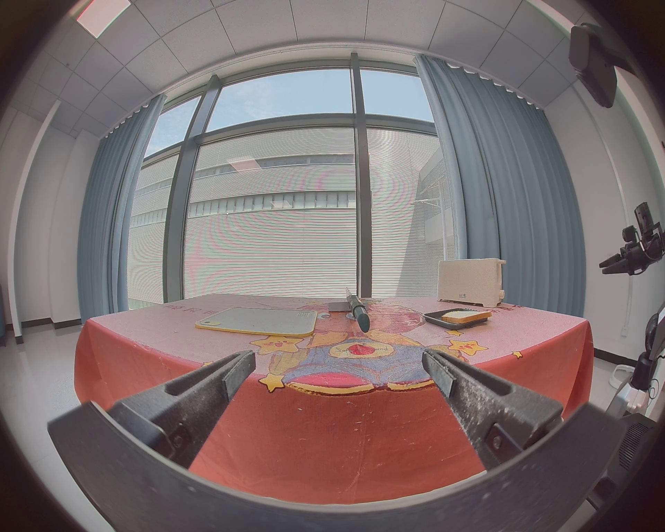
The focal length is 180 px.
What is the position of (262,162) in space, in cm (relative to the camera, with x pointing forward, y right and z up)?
(115.3, -50.1, 74.7)

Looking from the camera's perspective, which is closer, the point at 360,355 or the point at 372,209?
the point at 360,355

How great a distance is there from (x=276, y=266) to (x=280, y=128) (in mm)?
1057

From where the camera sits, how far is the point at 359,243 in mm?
1045

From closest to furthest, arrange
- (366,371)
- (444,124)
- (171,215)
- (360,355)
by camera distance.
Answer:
(366,371) < (360,355) < (444,124) < (171,215)

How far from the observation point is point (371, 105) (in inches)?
43.37

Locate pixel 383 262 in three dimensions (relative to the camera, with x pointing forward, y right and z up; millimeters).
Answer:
(1089, 328, 18)

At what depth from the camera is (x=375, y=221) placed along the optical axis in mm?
1094

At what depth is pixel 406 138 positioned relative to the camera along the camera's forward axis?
1.091m

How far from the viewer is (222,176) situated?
117.8 centimetres

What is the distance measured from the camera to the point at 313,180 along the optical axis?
3.676 ft

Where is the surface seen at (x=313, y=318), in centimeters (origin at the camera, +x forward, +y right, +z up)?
(42.0, -4.1, -12.7)

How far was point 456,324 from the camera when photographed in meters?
0.308

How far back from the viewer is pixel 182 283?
119.3cm

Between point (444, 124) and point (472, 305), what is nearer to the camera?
point (472, 305)

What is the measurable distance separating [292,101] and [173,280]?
1.743 metres

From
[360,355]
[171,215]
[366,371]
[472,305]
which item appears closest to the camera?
[366,371]

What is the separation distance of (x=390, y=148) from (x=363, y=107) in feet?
1.242

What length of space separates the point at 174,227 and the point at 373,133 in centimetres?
168.0

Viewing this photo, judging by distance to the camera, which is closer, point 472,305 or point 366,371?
point 366,371

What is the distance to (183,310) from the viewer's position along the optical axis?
1.366 feet

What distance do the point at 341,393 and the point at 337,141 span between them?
1.385m

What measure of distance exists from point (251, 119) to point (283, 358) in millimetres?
1762
